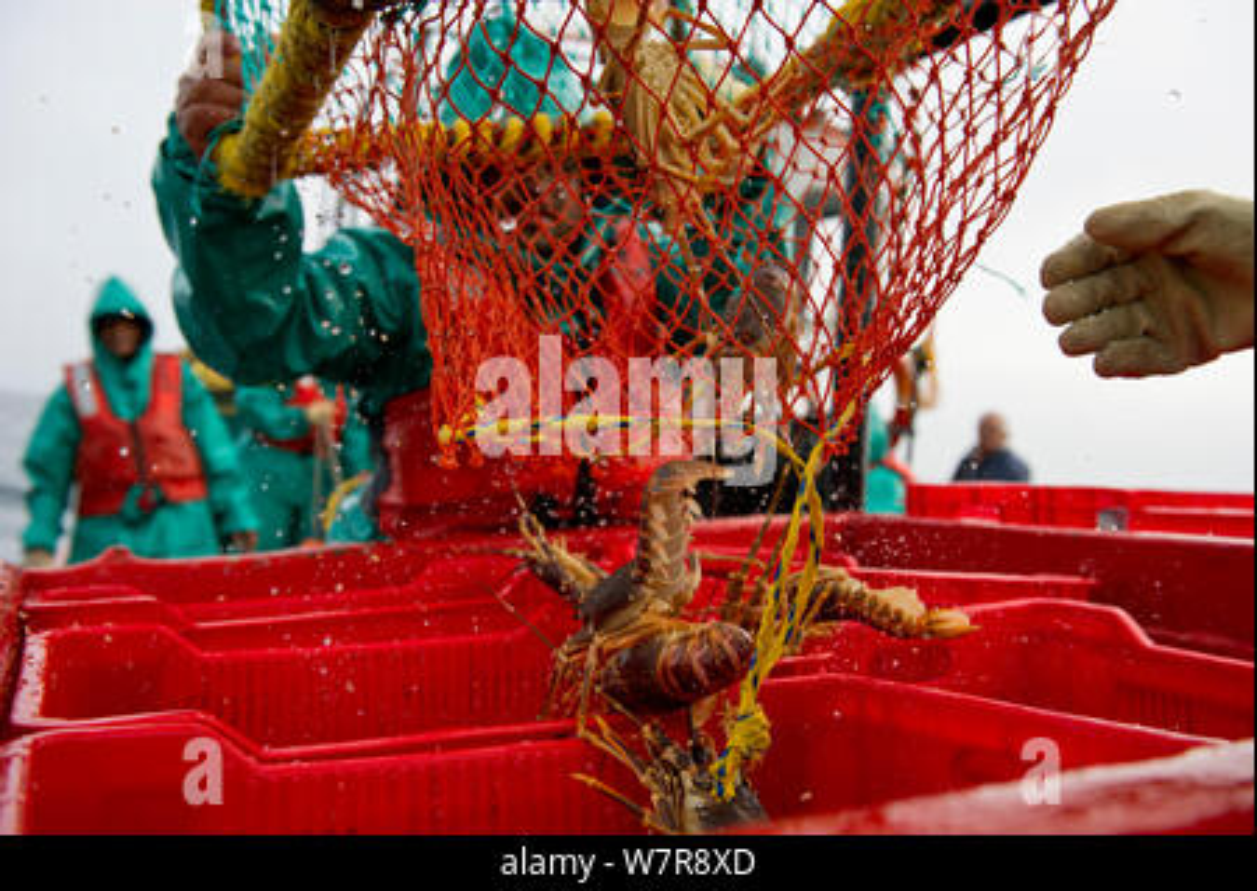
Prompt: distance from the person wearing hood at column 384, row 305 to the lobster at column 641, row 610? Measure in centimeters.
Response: Straight line: 71.7 centimeters.

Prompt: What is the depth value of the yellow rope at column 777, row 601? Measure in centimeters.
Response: 73.4 centimeters or so.

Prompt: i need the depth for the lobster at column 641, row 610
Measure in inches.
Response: It's about 29.4 inches away.

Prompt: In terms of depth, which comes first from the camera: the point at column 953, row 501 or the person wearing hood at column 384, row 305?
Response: Should be the person wearing hood at column 384, row 305.

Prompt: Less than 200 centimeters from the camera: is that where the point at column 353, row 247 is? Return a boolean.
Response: True

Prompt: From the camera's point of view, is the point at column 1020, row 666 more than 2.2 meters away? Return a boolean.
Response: False

